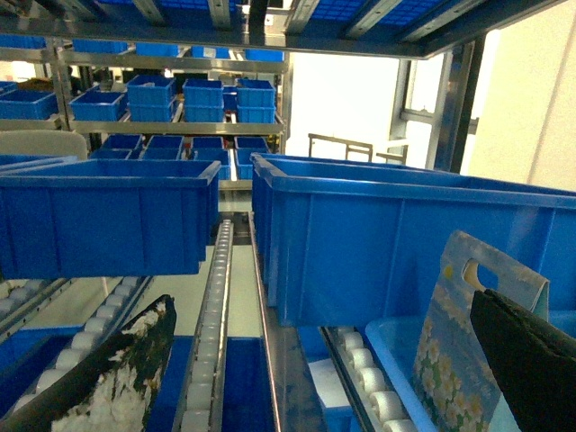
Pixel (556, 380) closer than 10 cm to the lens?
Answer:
yep
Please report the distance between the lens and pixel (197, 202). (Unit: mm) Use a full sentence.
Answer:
Looking through the camera, pixel (197, 202) is about 602 mm away.
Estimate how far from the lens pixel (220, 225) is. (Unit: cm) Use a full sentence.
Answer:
Pixel (220, 225) appears at a camera distance of 99.0 cm.
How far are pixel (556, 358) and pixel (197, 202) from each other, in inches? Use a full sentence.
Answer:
Between pixel (556, 358) and pixel (197, 202), the distance is 22.7 in.
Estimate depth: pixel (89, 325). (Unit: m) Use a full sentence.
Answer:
The camera sees pixel (89, 325) at a depth of 0.463 m.
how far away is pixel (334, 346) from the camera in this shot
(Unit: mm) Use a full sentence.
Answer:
Measured from the camera, pixel (334, 346) is 445 mm away.
